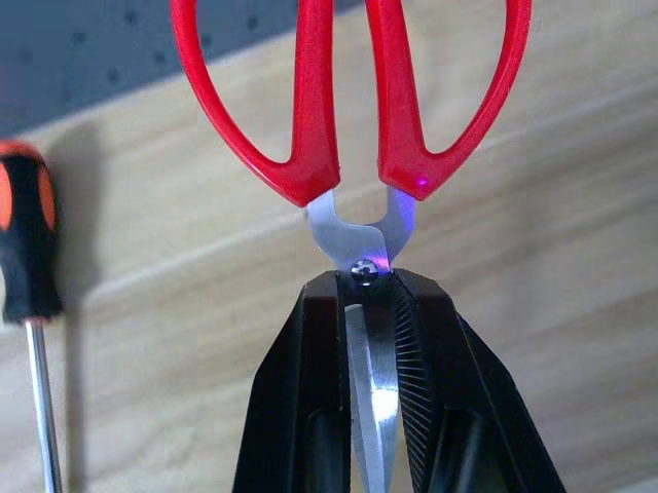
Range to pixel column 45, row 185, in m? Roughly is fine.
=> 0.20
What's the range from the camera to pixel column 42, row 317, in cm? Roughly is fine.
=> 18
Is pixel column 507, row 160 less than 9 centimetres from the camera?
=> nope
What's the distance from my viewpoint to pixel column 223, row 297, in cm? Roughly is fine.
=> 17
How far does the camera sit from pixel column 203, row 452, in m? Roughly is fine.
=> 0.16
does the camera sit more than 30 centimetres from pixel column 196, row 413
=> nope
